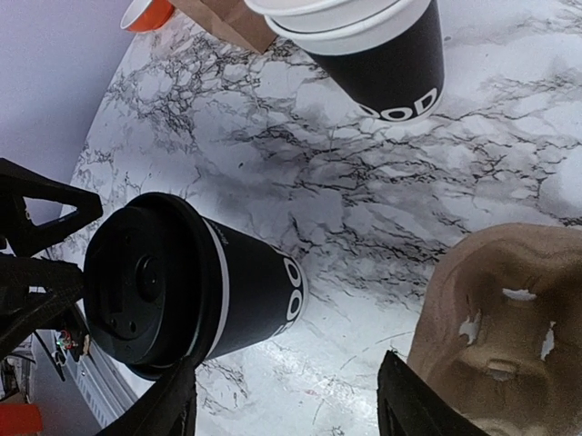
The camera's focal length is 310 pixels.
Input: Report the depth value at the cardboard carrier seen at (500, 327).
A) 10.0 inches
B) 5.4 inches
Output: B
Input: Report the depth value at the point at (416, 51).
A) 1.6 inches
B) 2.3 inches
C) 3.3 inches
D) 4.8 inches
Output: D
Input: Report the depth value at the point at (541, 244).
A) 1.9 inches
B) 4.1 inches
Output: B
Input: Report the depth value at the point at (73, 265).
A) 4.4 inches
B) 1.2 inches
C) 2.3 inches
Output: A
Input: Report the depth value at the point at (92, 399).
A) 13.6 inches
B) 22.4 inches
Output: A
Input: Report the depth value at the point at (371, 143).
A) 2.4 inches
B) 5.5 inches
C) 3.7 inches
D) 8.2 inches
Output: D
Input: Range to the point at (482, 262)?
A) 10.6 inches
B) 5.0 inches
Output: B
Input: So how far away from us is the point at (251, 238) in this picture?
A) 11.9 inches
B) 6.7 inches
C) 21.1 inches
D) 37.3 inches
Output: B
